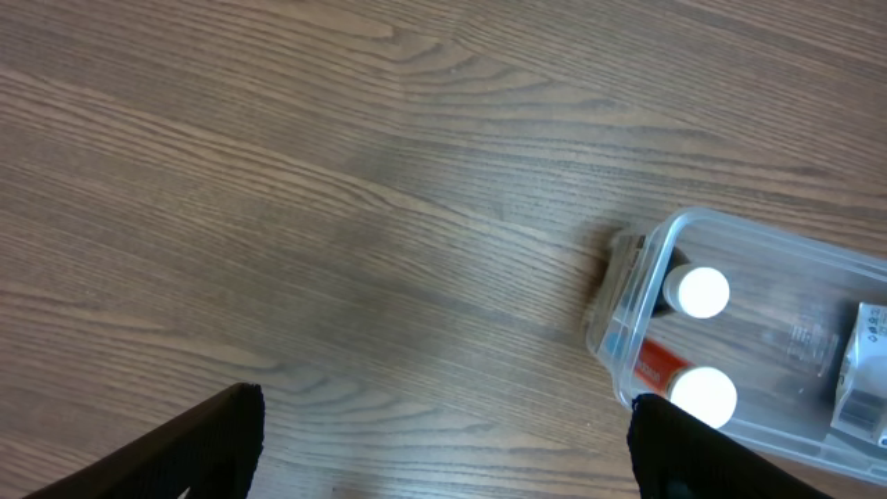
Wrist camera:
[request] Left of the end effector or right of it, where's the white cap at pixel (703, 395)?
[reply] Right
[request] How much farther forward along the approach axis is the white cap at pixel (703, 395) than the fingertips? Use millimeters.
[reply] 106 mm
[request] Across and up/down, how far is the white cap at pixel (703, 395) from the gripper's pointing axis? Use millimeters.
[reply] Right by 135 mm, down by 98 mm
